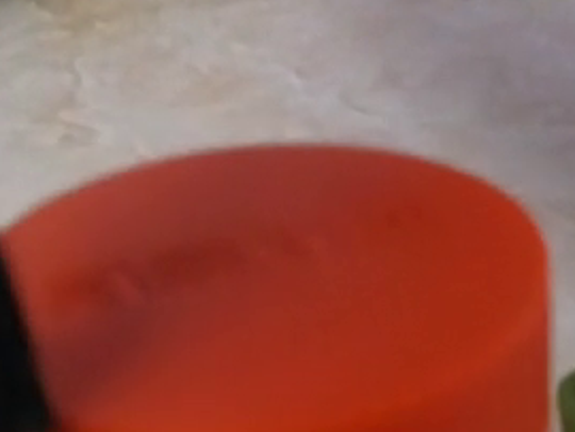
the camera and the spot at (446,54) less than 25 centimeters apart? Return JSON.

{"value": false}

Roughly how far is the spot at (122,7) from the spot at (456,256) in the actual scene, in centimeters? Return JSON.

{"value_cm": 35.8}

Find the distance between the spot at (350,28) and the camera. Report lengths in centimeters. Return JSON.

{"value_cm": 38.7}

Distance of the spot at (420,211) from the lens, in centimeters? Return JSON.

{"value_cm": 9.6}

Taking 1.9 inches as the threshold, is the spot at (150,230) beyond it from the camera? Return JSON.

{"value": true}

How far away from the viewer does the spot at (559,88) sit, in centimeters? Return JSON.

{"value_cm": 33.7}

